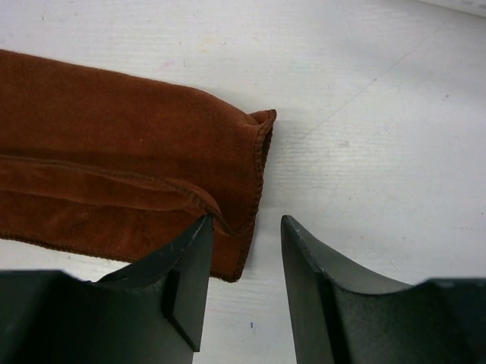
What left-right shift would put the TCP in line with the brown towel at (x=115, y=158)?
10.1 cm to the left.
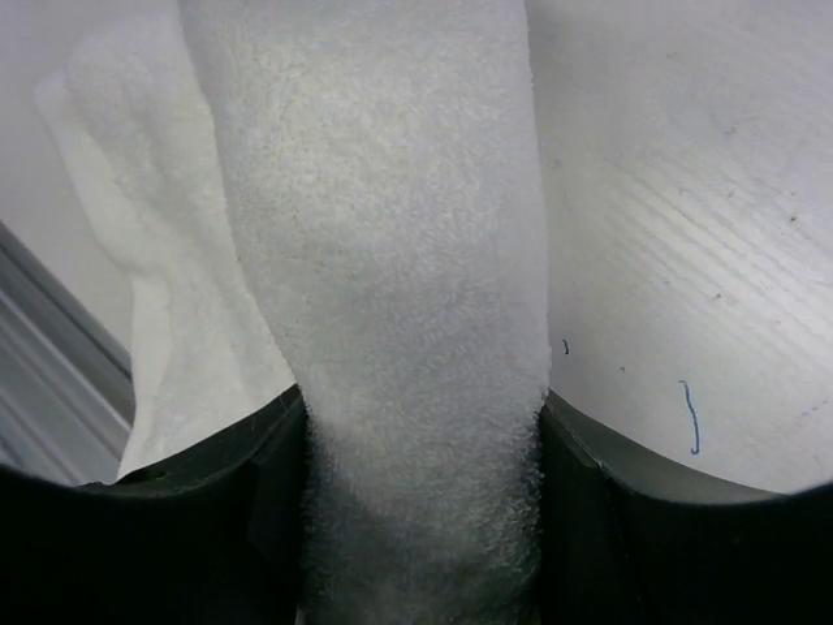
What left-right shift would put the TCP in line with the white towel at (x=374, y=120)?
0.9 cm to the left.
